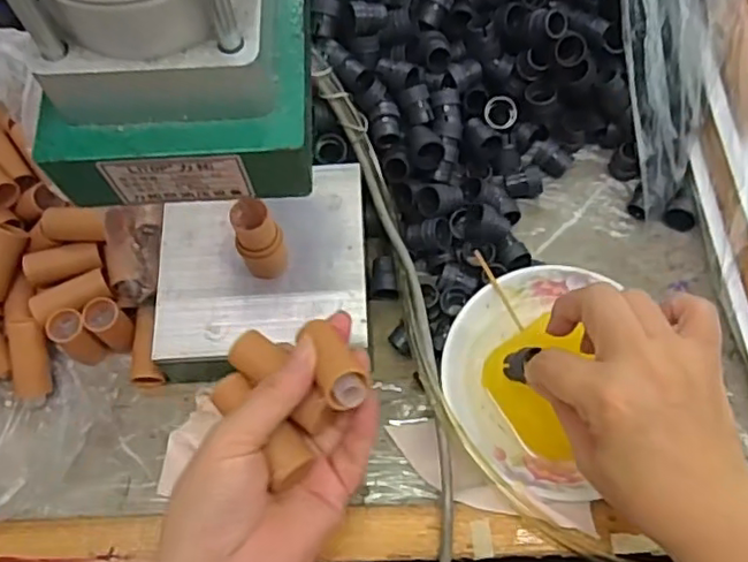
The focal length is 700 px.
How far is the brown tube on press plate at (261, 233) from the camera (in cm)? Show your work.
Opposite edges: (249, 197), (268, 279)
Actual size: about 4.7 cm
Apparent size = sqrt((268 - 249)^2 + (279 - 197)^2) = 84 px
Depth = focal length * actual size / apparent size = 700 * 4.7 / 84 = 39.2 cm
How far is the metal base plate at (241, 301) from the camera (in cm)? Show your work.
Opposite edges: (356, 165), (171, 381)
Actual size: about 17.5 cm
Apparent size = sqrt((356 - 171)^2 + (381 - 165)^2) = 284 px
Depth = focal length * actual size / apparent size = 700 * 17.5 / 284 = 43.1 cm
